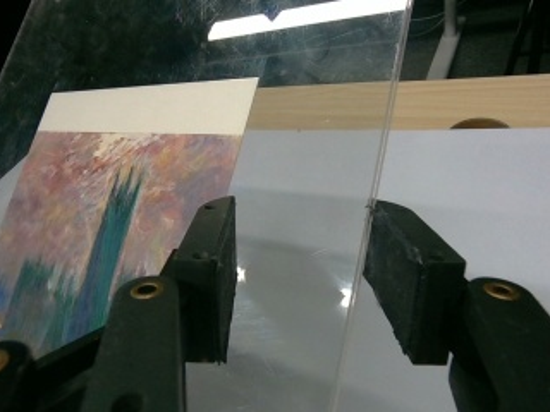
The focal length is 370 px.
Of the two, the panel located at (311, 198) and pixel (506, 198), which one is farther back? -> Pixel (506, 198).
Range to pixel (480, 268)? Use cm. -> 21.4 cm.
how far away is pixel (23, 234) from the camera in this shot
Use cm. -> 19.4 cm.
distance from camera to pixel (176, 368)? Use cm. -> 5.0 cm.
